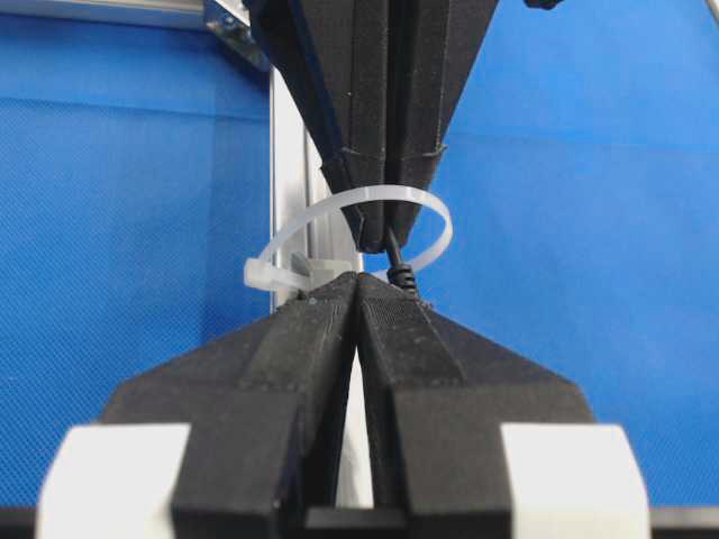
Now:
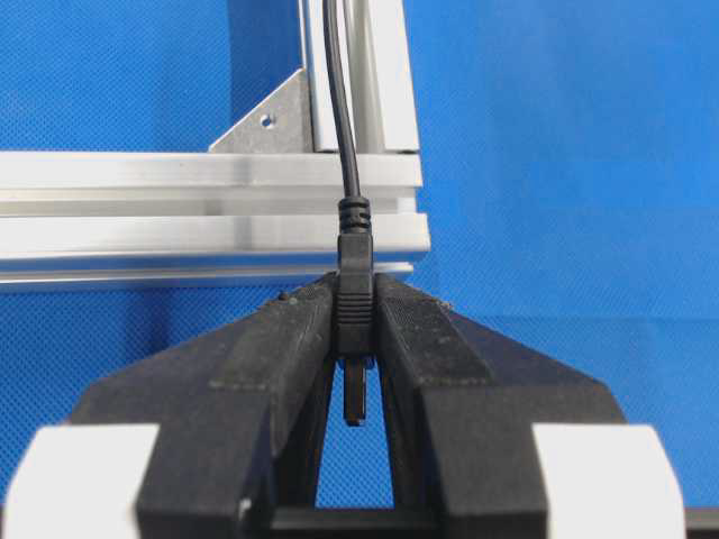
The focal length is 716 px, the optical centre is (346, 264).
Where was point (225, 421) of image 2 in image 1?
on the gripper
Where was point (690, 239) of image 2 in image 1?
out of view
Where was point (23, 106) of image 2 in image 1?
out of view
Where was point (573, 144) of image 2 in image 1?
out of view
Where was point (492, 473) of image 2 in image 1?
on the gripper
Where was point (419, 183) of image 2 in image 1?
out of view
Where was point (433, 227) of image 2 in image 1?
out of view
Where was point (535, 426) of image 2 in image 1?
on the gripper
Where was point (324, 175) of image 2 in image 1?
out of view
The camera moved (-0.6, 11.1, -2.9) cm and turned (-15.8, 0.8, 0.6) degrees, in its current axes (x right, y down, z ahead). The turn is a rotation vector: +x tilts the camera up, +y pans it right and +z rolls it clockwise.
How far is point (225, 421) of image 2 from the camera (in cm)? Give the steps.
Same point in image 1: it moves with the camera, so can't triangulate
Estimated depth: about 7.0 cm
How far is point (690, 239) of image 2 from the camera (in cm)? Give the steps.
Same point in image 1: out of view, so can't triangulate
Estimated depth: about 24.5 cm
